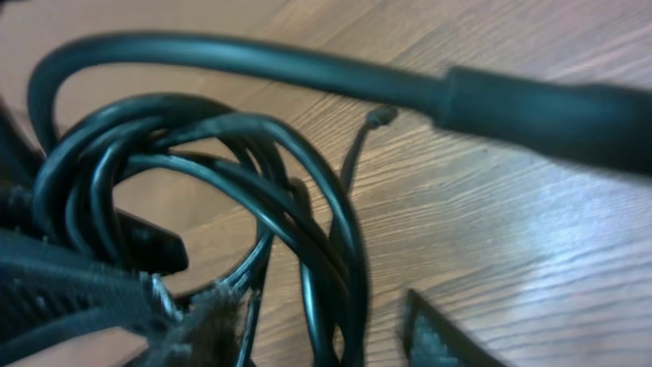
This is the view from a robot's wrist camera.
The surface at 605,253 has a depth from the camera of 25 cm.
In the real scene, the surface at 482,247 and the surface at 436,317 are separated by 27 cm, point to point.
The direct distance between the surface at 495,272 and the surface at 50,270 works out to 32 cm.
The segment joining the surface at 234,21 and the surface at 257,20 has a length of 4 cm.
